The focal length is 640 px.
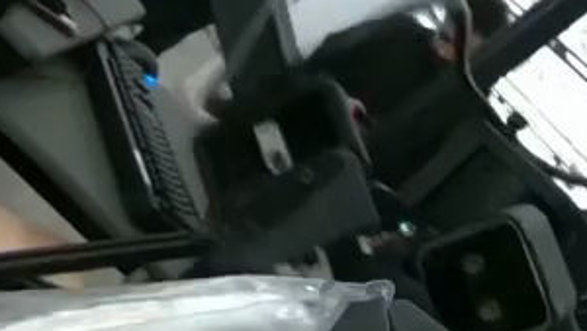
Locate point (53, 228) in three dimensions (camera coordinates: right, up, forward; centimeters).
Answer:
(-31.1, -8.3, 83.6)

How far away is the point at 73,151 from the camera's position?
872 millimetres

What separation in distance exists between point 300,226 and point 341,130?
47mm

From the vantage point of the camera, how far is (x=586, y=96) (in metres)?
3.808

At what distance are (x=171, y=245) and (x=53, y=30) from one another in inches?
15.40

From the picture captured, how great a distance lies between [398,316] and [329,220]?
133 mm

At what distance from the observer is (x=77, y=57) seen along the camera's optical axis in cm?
108.0

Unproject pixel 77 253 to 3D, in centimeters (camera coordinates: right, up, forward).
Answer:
(-20.6, -8.5, 61.1)

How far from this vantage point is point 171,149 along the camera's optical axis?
41.19 inches

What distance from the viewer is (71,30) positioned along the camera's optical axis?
90.2 centimetres

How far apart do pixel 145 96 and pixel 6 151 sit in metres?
0.376

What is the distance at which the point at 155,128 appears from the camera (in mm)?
1064

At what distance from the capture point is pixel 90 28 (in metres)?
0.983

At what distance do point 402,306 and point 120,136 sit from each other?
35.70 inches

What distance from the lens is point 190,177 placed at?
3.382ft

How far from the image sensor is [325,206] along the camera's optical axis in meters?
0.228

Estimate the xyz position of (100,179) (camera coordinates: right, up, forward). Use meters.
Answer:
(-0.263, -0.020, 0.884)

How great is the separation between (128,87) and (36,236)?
1.258 ft
